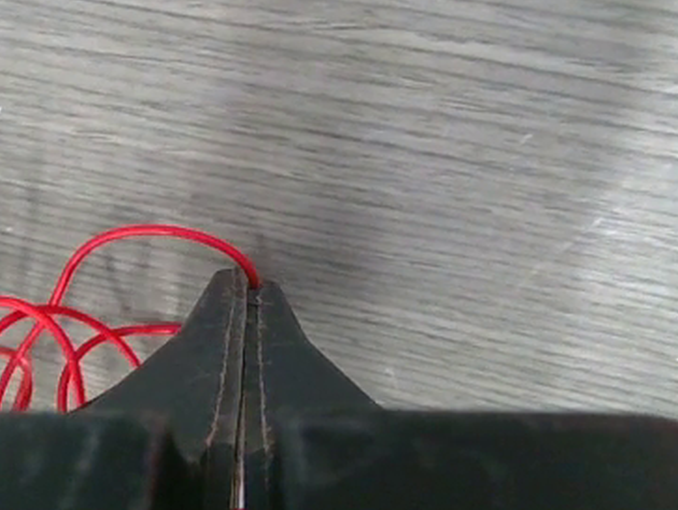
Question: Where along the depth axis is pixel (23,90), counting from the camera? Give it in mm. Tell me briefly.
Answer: About 142 millimetres from the camera.

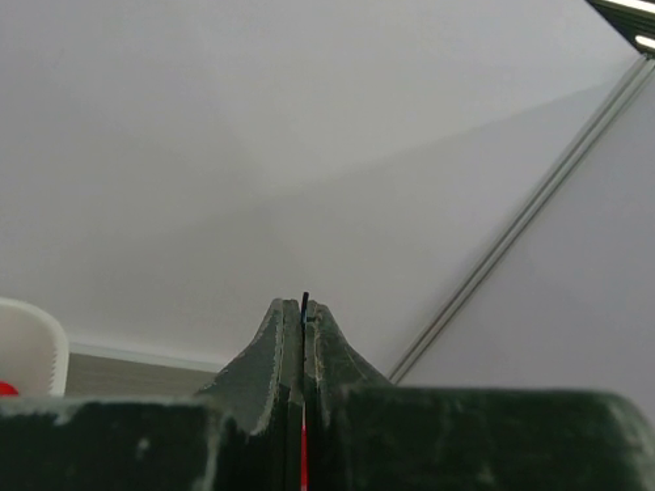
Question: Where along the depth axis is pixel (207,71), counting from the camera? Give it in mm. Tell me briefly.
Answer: About 729 millimetres from the camera.

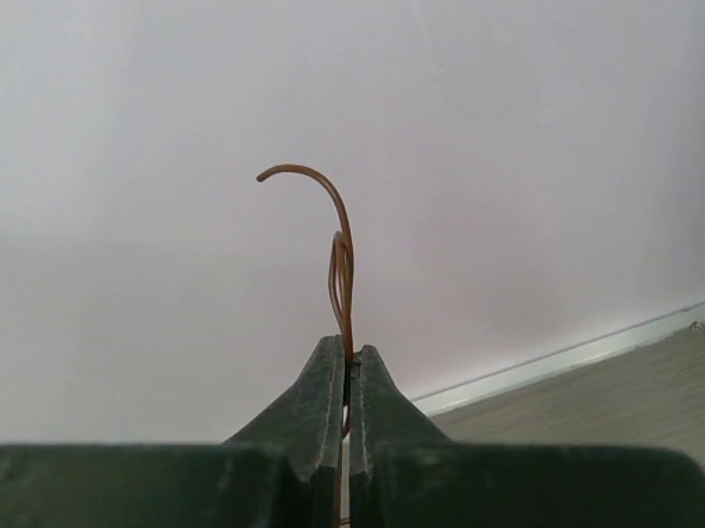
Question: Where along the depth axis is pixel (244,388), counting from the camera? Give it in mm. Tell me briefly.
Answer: About 630 millimetres from the camera.

